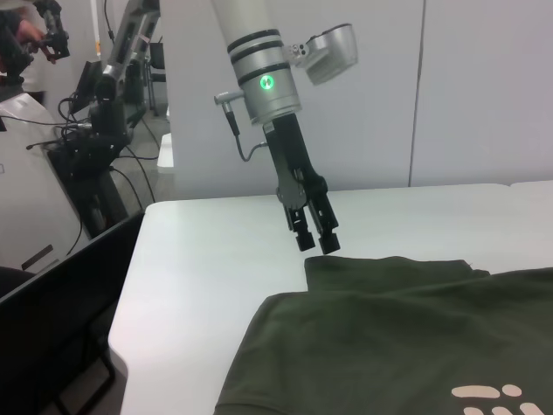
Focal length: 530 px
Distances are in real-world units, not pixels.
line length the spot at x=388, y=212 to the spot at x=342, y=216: 7.1 centimeters.
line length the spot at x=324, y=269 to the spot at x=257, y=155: 31.3 centimeters.
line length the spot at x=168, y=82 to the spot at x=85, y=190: 107.0 centimeters.
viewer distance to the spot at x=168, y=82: 80.7 centimeters.
